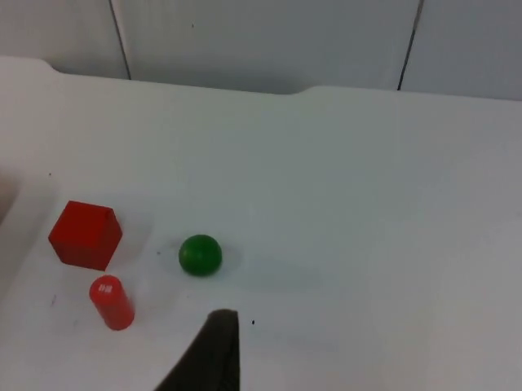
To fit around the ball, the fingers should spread 45 mm.
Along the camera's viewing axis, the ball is 500 mm out.
